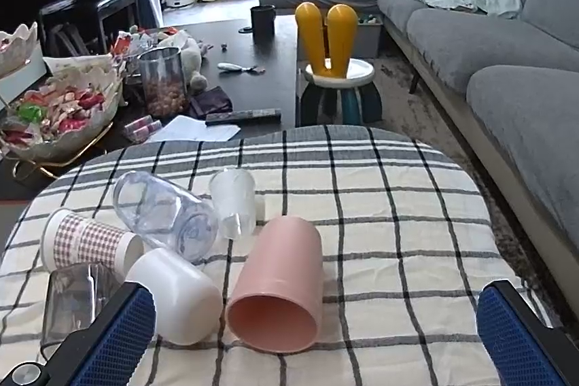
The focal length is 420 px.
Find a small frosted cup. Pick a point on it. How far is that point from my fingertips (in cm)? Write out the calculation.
Where the fingertips would meet: pixel (318, 285), depth ≈ 12.9 cm
Small frosted cup: pixel (235, 204), depth ≈ 42.5 cm
Ahead = object depth - fingertip depth = 42.5 - 12.9 = 29.6 cm
Right of the fingertips ≈ -8.3 cm
Down from the fingertips ≈ -0.1 cm
Straight-line distance = sqrt(ahead^2 + right^2 + down^2) = sqrt(29.6^2 + (-8.3)^2 + (-0.1)^2) = 30.7 cm
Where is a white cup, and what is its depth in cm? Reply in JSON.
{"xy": [177, 297], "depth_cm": 30.1}
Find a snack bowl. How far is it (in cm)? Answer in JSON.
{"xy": [65, 117], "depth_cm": 70.6}
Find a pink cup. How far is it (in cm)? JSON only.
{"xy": [277, 292], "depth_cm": 28.6}
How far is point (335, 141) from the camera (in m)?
0.592
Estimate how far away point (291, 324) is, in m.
0.320
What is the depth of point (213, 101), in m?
0.917
